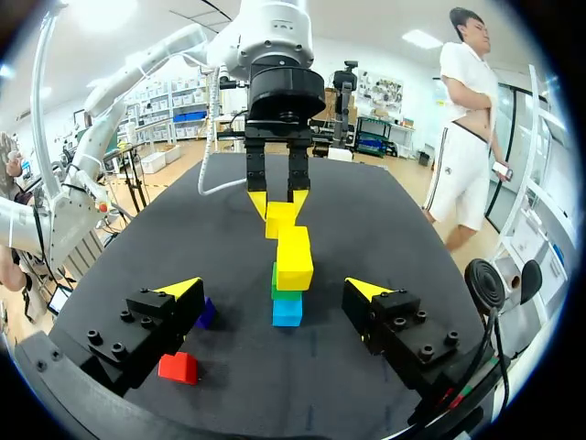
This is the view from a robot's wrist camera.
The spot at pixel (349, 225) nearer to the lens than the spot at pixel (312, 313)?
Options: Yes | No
No
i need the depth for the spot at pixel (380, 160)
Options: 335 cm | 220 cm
335 cm
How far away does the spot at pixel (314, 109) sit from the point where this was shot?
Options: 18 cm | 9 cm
18 cm
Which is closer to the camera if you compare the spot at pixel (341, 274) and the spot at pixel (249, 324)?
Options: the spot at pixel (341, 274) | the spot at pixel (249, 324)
the spot at pixel (249, 324)
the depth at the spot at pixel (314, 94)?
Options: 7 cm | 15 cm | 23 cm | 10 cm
15 cm
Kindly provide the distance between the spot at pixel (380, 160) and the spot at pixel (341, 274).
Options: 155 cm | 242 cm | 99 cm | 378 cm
378 cm
